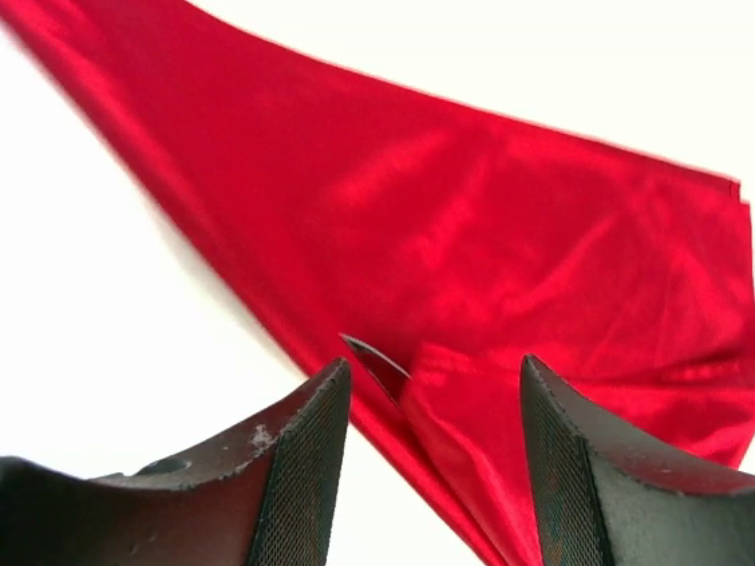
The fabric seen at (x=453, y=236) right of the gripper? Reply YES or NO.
YES.
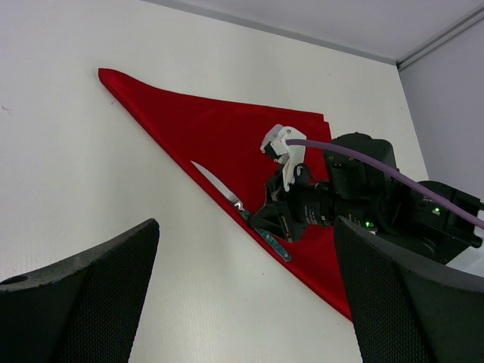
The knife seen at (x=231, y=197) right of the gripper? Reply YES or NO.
NO.
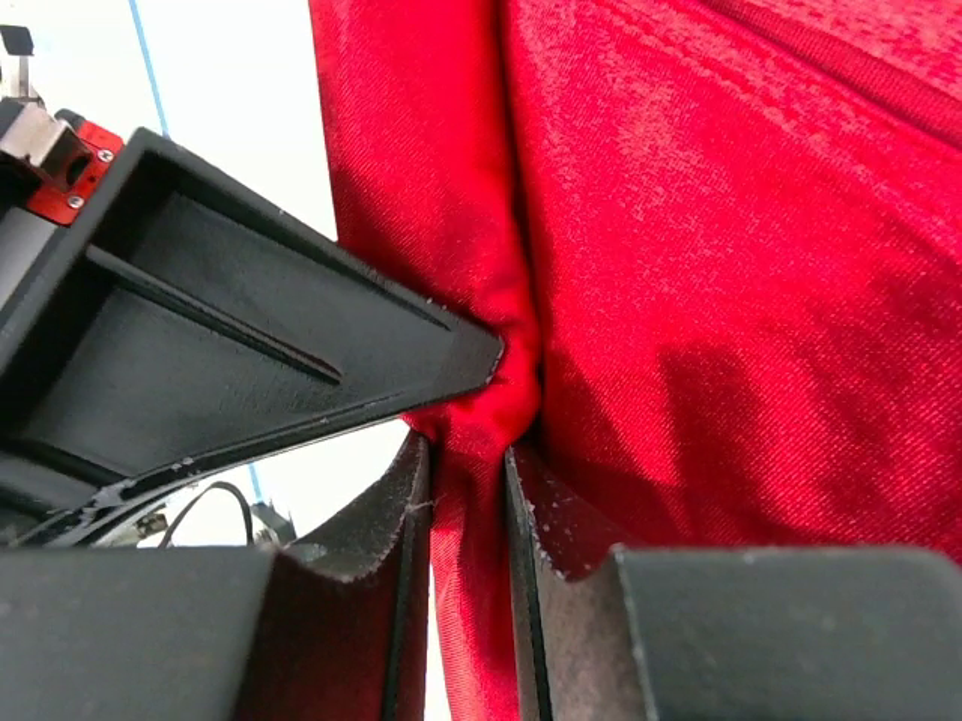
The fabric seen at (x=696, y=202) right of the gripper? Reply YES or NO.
YES.
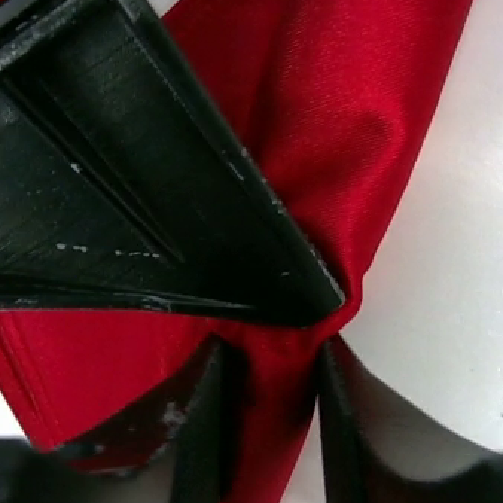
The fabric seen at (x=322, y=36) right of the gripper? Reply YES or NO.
YES.
